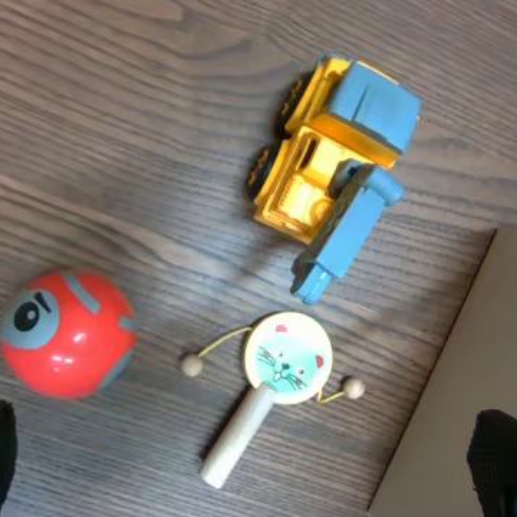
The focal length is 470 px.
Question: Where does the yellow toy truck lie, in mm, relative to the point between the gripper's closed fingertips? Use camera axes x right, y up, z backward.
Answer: (42, 80, -122)

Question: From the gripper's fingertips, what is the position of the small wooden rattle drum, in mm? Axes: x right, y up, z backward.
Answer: (19, -23, -166)

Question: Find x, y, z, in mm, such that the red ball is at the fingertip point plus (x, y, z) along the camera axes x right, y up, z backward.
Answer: (-76, 4, -102)

